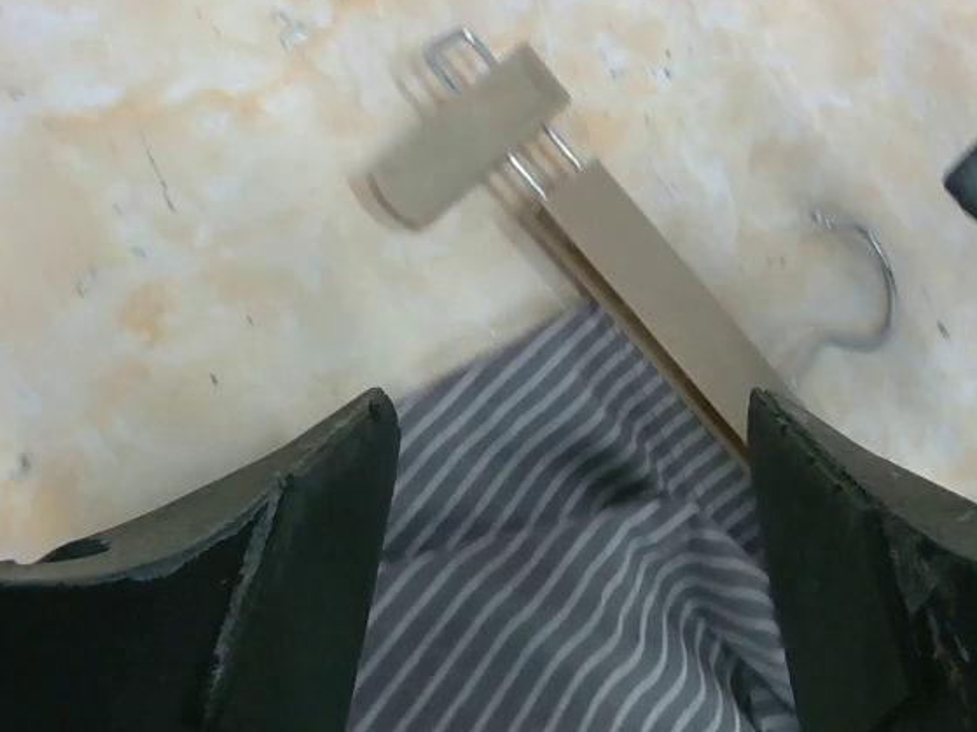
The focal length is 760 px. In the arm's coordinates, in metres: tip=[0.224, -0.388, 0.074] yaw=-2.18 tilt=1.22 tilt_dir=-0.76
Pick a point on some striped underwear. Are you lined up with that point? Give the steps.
Striped underwear: at (518, 593)
Spot straight below the gripper: (498, 445)
Gap right in the image: about 0.003 m
Gap up in the image: about -0.036 m
Image right, in the arm's axes = (cos(yaw), sin(yaw)) = (cos(-2.18), sin(-2.18)) = (-0.572, -0.820)
Image up, in the arm's axes = (-sin(yaw), cos(yaw)) = (0.820, -0.572)
Move = gap right * image right + gap up * image up = 0.003 * (-0.572, -0.820) + (-0.036) * (0.820, -0.572) = (-0.031, 0.018) m
New position = tip + move = (0.224, -0.388) + (-0.031, 0.018) = (0.193, -0.370) m
Length of the move = sqrt((-0.031)^2 + 0.018^2) = 0.036 m
Lined up (within 0.02 m)? 0.036 >= 0.02, so no
